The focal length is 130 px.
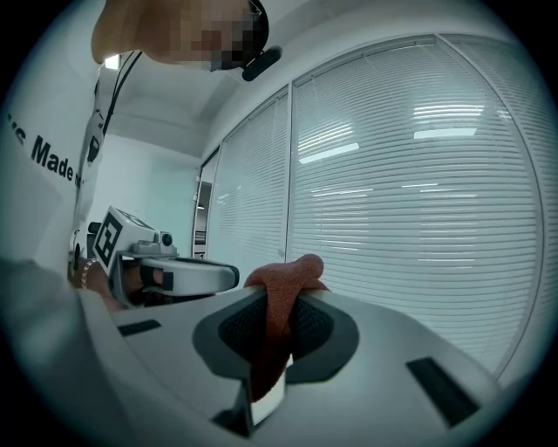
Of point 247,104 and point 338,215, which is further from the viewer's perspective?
point 247,104

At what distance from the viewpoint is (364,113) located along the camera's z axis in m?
0.43

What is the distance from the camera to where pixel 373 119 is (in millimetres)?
408

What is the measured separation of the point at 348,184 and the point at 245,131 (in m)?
1.11

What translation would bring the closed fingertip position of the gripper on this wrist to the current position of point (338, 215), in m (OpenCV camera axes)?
(0.244, -0.079, 0.397)

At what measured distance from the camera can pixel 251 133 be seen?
1.01 meters

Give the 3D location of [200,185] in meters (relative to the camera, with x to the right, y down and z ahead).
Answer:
(-1.342, -0.615, 2.008)

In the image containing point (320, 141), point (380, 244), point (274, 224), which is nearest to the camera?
point (380, 244)

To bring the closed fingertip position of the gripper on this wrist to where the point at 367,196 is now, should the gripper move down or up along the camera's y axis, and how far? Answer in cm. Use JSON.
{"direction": "up", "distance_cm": 14.5}

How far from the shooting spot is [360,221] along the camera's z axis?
0.45 m

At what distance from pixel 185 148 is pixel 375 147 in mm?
2590

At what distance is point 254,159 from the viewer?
0.92 meters

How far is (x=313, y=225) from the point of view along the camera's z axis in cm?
57.3

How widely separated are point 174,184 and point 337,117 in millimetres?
2317

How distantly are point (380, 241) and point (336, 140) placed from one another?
471mm

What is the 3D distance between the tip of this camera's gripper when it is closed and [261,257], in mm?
686

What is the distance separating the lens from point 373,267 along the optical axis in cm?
40.0

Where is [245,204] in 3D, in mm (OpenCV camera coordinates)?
(-247, -122, 925)

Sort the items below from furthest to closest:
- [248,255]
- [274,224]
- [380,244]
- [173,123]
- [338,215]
[173,123], [248,255], [274,224], [338,215], [380,244]

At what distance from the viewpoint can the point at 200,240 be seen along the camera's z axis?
2080 millimetres

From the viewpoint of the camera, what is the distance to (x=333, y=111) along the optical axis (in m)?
0.53

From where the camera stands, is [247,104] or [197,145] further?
[197,145]

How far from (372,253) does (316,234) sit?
23.6cm

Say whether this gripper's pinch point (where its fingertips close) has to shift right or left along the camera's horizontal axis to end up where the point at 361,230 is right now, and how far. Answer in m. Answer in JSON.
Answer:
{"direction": "right", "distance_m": 0.309}

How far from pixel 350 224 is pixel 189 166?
2.47 m

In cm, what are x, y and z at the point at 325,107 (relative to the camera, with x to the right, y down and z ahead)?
(24.7, -61.5, 56.0)
